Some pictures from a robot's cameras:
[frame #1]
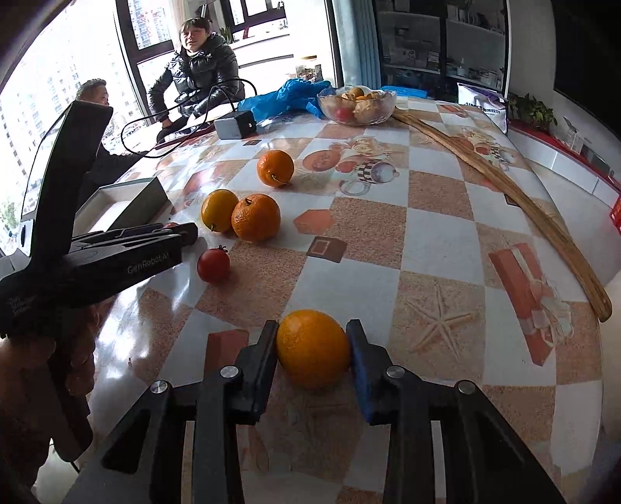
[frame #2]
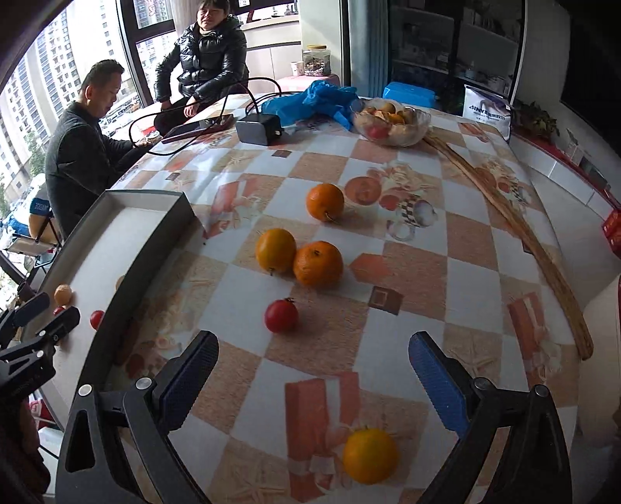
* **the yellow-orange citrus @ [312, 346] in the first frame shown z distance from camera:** 93 millimetres.
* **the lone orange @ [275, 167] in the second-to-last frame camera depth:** 202 millimetres.
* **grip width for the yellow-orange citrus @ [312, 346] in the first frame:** 31 millimetres.
